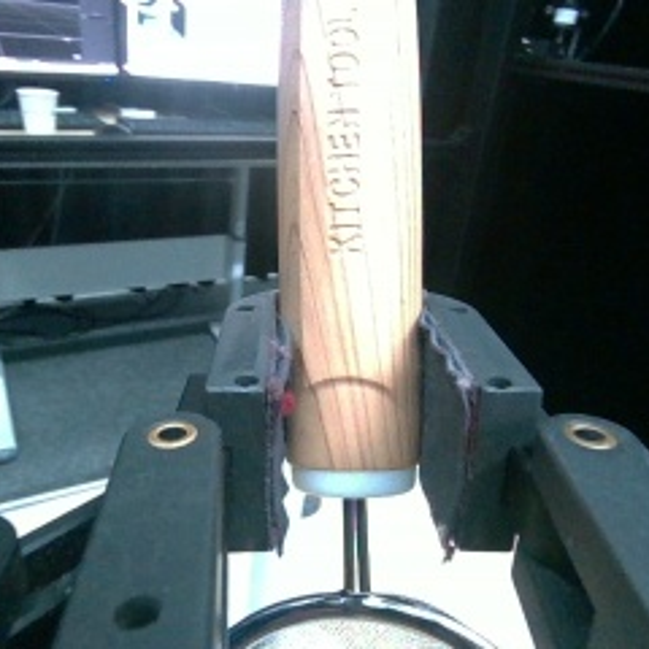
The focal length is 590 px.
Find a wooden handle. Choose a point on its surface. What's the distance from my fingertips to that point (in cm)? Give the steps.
Where the fingertips would meet: pixel (344, 335), depth ≈ 11.2 cm
Wooden handle: pixel (350, 60), depth ≈ 9.5 cm
Ahead = object depth − fingertip depth = 9.5 − 11.2 = -1.7 cm
Right of the fingertips ≈ 0.0 cm
Down from the fingertips ≈ -4.5 cm
Distance = √(ahead² + right² + down²) = √((-1.7)² + 0.0² + (-4.5)²) = 4.8 cm
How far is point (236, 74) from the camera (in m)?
1.648
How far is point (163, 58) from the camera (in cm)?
156.4
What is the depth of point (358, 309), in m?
0.096
